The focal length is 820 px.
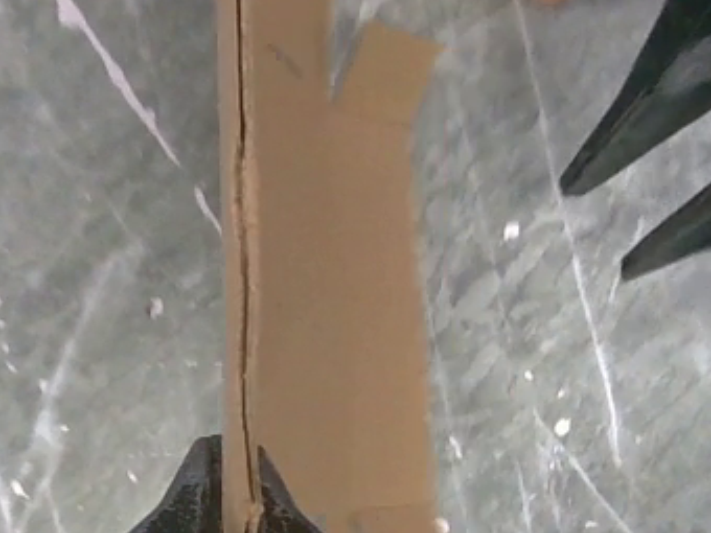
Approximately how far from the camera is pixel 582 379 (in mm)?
397

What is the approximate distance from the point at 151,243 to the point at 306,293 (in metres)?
0.072

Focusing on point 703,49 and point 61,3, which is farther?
point 61,3

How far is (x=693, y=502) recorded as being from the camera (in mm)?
399

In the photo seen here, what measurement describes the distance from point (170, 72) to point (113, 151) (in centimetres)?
4.6

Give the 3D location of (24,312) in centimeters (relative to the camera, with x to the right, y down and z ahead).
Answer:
(-14.4, 1.9, 34.0)

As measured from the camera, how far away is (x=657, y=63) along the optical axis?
29.1cm

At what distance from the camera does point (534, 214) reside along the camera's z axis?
0.407 meters

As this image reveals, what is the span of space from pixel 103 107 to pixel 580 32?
23.4 cm

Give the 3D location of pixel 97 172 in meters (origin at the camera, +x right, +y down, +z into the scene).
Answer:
(-0.115, -0.042, 0.360)

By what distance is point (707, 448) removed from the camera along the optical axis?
0.406 metres

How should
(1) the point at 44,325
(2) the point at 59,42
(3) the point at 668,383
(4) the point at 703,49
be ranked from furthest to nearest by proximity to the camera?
(3) the point at 668,383 → (2) the point at 59,42 → (1) the point at 44,325 → (4) the point at 703,49

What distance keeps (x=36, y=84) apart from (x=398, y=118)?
0.166 meters

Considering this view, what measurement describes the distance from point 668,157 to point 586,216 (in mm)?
53

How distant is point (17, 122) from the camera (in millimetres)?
355

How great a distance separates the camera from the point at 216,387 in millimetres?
355

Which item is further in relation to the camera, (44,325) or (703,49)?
(44,325)

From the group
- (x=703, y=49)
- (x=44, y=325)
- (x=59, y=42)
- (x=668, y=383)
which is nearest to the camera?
(x=703, y=49)

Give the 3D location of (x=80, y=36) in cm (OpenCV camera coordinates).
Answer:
(-12.5, -10.4, 37.0)

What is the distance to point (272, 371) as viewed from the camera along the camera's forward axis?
1.137ft

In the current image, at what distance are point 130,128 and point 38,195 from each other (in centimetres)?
5.1

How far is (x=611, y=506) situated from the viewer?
38.8cm

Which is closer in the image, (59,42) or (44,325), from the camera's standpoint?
(44,325)
